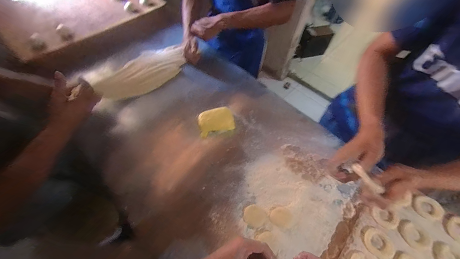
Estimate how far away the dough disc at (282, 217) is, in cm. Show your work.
Opposite edges: (269, 217), (293, 217)
True size ≈ 6.3 cm
Apparent size = 293 - 269 = 24 px
Focal length ≈ 200 px
Depth = focal length * true size / apparent size = 200 * 6.3 / 24 = 52.5 cm
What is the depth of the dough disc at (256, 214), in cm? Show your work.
Opposite edges: (242, 216), (267, 216)
True size ≈ 6.4 cm
Apparent size = 267 - 242 = 25 px
Depth = focal length * true size / apparent size = 200 * 6.4 / 25 = 51.2 cm
